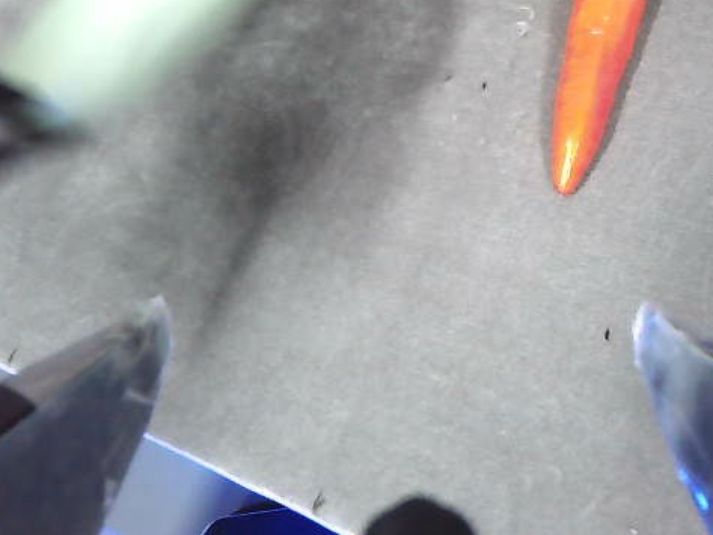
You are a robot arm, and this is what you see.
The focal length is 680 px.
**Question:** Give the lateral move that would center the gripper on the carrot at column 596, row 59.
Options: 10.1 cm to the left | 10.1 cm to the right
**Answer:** 10.1 cm to the right

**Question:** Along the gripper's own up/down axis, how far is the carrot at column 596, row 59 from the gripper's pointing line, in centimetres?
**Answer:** 0.7 cm up

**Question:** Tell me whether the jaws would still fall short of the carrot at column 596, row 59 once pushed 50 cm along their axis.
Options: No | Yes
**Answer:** No

